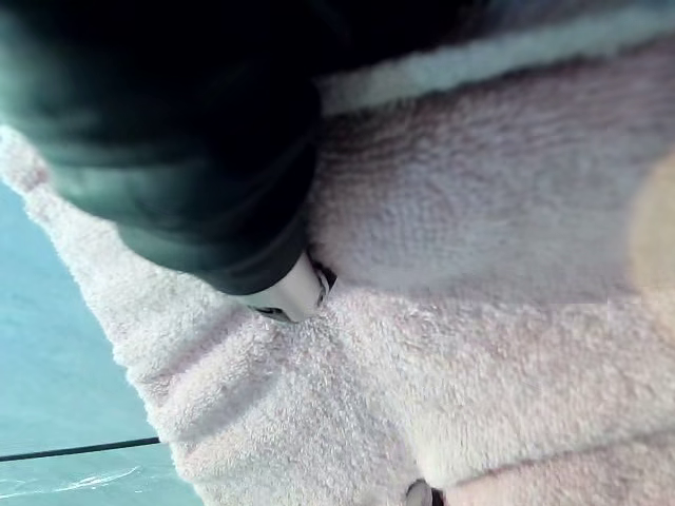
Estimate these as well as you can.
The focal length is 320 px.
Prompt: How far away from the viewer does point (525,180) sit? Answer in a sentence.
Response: I'd say 8.1cm.

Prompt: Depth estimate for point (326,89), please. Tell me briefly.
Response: Estimated at 7.4cm.

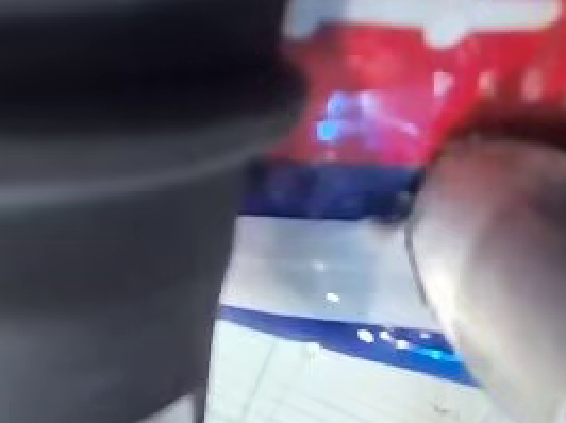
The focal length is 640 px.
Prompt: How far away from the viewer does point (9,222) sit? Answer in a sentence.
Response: I'd say 7.8cm.

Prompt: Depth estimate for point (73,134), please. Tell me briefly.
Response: Estimated at 7.2cm.

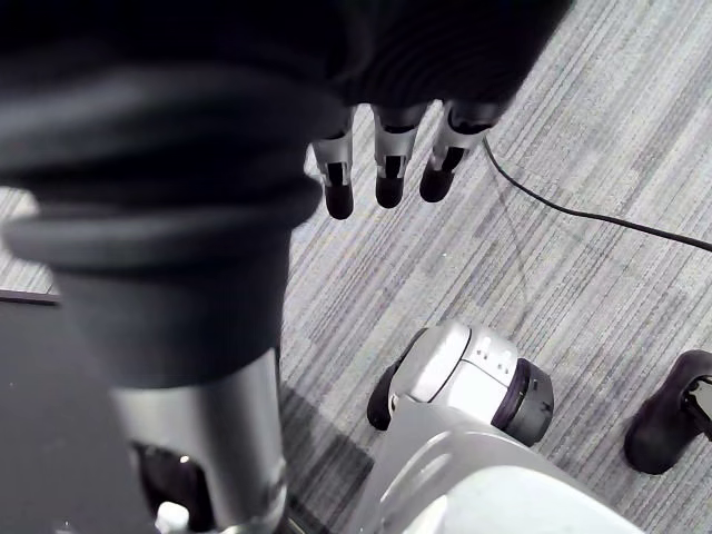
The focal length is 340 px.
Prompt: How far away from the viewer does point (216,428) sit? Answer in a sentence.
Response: I'd say 7.3cm.

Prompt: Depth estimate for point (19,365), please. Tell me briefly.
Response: Estimated at 34.8cm.

